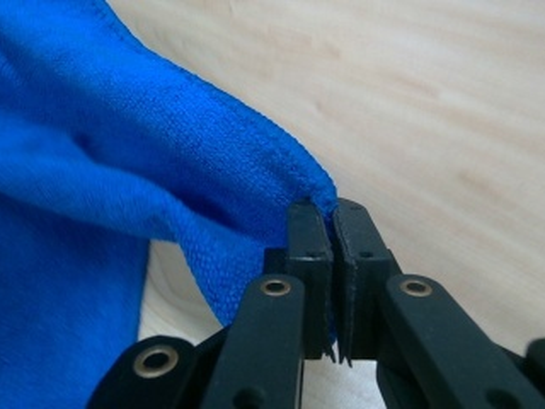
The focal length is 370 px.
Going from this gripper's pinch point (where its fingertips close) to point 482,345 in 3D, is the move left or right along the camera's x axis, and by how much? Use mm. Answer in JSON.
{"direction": "right", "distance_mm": 17}

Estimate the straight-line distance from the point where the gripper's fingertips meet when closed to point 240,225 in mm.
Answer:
35

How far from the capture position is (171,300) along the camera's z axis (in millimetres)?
162

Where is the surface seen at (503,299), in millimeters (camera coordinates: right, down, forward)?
(97, 40, 149)

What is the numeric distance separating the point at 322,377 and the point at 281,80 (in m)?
0.177

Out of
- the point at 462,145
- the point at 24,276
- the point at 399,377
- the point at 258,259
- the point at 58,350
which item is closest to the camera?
the point at 399,377

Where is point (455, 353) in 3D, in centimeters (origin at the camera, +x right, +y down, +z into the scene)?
(2.6, 2.1, 5.2)

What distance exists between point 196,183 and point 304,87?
126 mm

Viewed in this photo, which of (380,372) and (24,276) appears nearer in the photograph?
(380,372)

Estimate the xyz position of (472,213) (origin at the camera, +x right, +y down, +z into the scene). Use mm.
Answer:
(96, 5, 173)

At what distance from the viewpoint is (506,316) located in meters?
0.146

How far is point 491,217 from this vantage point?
171mm

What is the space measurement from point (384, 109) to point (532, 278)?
118mm

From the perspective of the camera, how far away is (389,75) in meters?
0.235

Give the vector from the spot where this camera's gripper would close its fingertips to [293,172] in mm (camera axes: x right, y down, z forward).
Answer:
(-8, -18, 2)

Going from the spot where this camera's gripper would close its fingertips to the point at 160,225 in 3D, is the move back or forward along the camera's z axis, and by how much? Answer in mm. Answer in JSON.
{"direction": "forward", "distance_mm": 32}

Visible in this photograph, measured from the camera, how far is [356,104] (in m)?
0.222

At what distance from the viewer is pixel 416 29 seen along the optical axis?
261 mm

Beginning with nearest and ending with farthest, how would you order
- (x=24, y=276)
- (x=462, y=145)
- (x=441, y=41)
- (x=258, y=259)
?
(x=258, y=259)
(x=24, y=276)
(x=462, y=145)
(x=441, y=41)

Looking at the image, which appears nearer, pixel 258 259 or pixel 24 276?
pixel 258 259

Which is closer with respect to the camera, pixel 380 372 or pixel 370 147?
pixel 380 372

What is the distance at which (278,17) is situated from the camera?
11.08 inches

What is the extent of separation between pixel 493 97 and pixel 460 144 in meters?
0.047

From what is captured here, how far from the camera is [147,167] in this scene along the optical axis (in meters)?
0.156

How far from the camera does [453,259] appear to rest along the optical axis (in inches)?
6.33

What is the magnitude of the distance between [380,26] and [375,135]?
112 millimetres

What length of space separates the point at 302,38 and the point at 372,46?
5.0 cm
